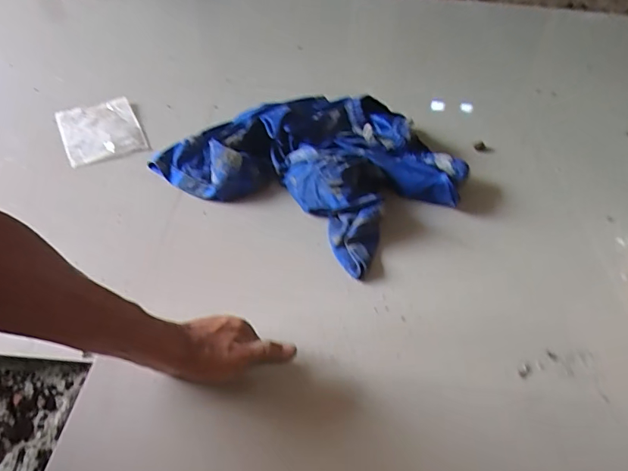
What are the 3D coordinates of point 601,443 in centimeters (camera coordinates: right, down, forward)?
(29.4, 21.3, 45.8)

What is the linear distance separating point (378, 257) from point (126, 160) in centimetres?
42.6

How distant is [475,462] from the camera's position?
45.2 centimetres

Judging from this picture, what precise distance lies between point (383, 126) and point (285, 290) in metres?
0.323

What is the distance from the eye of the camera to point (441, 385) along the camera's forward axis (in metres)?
0.462

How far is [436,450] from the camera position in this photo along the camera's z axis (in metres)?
0.447

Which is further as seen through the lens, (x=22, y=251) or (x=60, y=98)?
(x=60, y=98)

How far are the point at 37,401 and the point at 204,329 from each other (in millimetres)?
213

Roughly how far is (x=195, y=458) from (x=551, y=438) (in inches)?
14.16

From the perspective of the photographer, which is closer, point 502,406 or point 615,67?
point 502,406

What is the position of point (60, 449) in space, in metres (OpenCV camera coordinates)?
(-0.226, 0.191, 0.398)

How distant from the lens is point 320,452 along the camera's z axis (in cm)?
42.8

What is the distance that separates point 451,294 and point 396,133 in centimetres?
27.6

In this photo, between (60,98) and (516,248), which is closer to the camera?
(516,248)

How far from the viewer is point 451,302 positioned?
1.792ft

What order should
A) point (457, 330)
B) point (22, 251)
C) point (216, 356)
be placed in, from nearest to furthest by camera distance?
point (22, 251) → point (216, 356) → point (457, 330)

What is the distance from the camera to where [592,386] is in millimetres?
481

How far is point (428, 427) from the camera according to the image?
0.452 meters

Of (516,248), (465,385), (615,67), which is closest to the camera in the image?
(465,385)

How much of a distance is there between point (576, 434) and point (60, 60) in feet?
4.348

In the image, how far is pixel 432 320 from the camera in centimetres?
52.5

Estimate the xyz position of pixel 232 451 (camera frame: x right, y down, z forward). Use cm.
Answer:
(-7.6, 20.4, 42.1)

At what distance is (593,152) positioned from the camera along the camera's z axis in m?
0.798
